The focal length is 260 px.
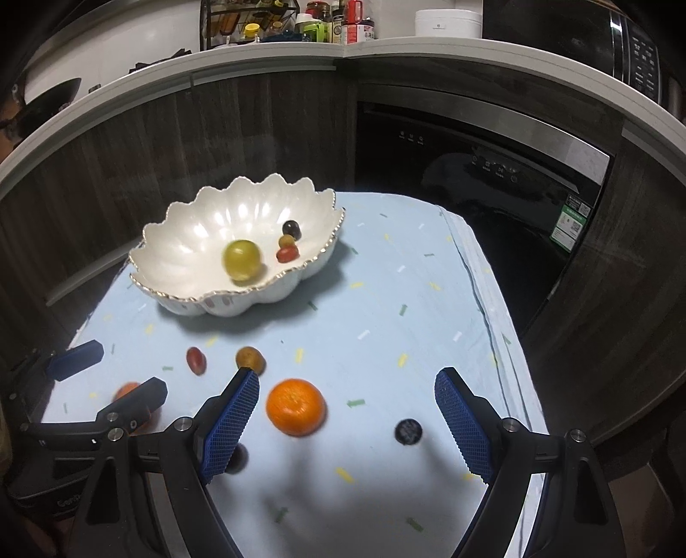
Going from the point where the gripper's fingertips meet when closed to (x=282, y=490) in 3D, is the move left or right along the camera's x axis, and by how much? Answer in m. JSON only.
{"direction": "left", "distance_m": 0.047}

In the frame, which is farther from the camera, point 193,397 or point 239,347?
point 239,347

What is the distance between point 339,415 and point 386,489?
2.86 inches

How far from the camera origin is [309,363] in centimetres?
23.5

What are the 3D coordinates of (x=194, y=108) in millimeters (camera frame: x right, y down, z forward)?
(-323, -399, 391)

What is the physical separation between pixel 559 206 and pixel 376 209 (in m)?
0.313

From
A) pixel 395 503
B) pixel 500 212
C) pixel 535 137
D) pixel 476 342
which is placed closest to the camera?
pixel 395 503

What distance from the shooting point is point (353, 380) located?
0.731 ft

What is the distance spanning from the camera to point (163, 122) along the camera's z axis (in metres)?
0.368

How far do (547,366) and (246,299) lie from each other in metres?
0.544

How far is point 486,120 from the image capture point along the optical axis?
32.4 cm

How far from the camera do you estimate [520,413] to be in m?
0.183

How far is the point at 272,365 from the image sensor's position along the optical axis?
0.763 ft

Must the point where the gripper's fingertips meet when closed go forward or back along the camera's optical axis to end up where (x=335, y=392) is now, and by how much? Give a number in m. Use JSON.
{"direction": "forward", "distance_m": 0.085}

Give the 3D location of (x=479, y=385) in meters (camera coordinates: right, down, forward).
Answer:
(0.123, 0.082, 0.210)

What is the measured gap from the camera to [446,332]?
0.256 metres

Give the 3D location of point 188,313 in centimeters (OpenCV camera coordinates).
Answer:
(-16.0, 1.8, 23.6)

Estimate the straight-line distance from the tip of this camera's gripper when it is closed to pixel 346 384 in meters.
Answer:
0.099

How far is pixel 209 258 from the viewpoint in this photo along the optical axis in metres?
0.339

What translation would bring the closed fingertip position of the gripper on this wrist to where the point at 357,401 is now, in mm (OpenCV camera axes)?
(9, 51, 79)

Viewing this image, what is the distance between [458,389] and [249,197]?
0.413 m

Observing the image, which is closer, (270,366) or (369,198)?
(270,366)

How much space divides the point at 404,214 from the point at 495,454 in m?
0.412

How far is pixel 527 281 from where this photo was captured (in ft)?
1.320

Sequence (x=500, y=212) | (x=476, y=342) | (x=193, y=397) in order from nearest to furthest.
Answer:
(x=193, y=397), (x=476, y=342), (x=500, y=212)

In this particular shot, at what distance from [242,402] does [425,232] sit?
1.185ft

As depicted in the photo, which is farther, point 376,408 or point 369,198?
point 369,198
